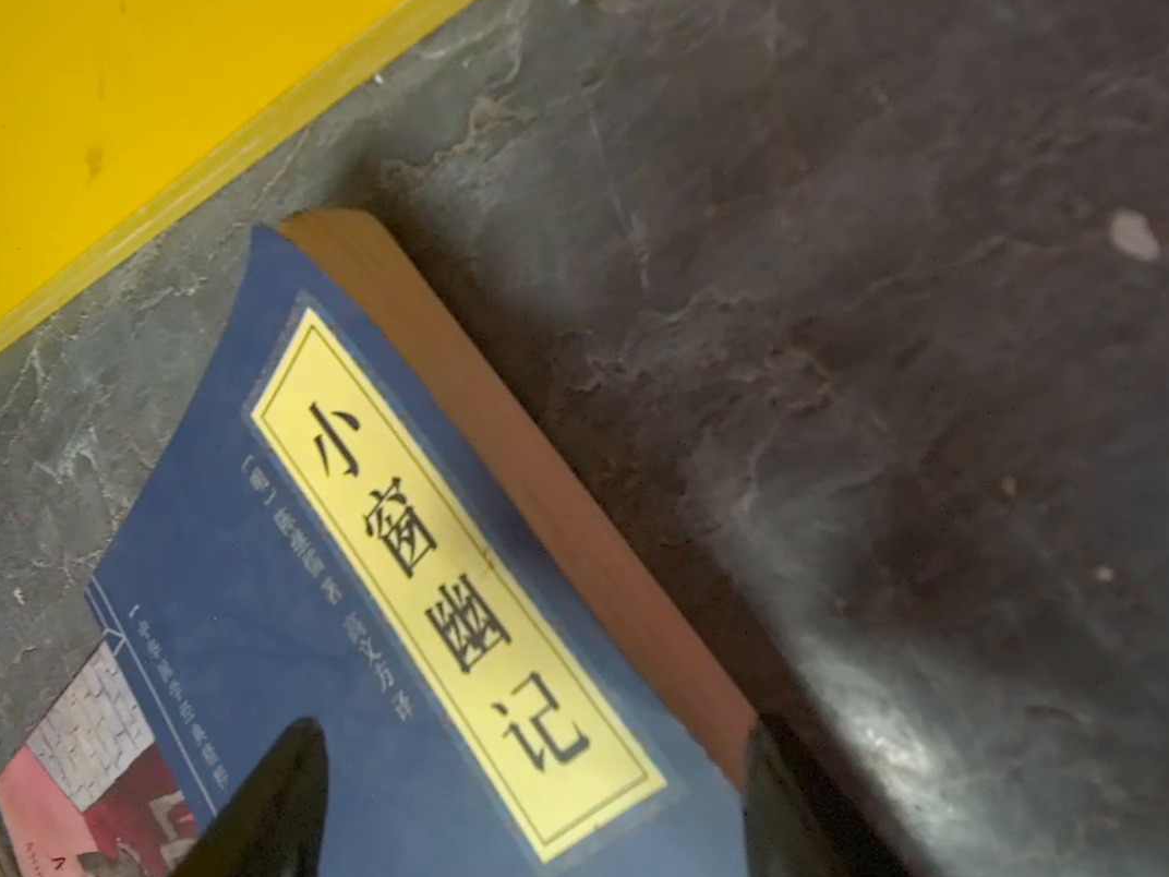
<question>If x increases rightward in the image, is the image x of the yellow label near (x=570, y=768) minus the image x of the navy book near (x=330, y=577) positive or negative?</question>
<answer>positive</answer>
<question>To drag the navy book near (x=330, y=577) toward the centre of the photo, which way should it be pulled, right or left?</question>
<answer>right</answer>
